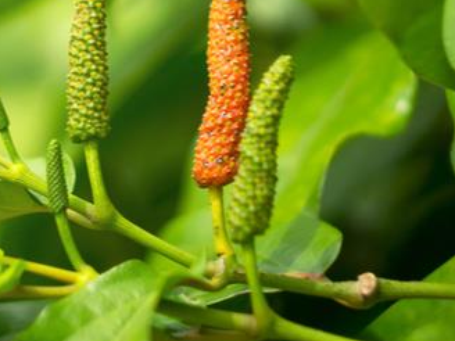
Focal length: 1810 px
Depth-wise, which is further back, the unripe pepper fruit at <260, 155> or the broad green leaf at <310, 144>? The broad green leaf
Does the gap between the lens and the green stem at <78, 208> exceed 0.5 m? No
